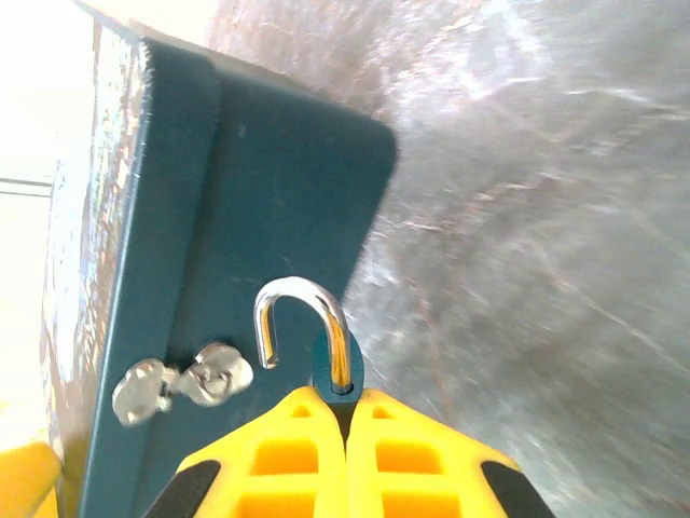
Say which is nearer to the lens: the point at <398, 300> or the point at <640, 241>.
point at <640, 241>

Determine whether the point at <602, 155> or the point at <265, 389> is closer to the camera.
point at <602, 155>

The point at <77, 125> is how far from the camera? Answer in metres. Leave out the unit.
0.137

Give the depth of the point at <328, 266> relative to the camera. Answer in metres. Leave out the unit.
0.136

What's the z-distance of the point at <163, 202> from the camera? Answer in metres. Leave out the unit.
0.093

What's the spatial distance between the point at <640, 241> and the point at <602, 155>? Answer in metres. Leave out the unit.
0.019

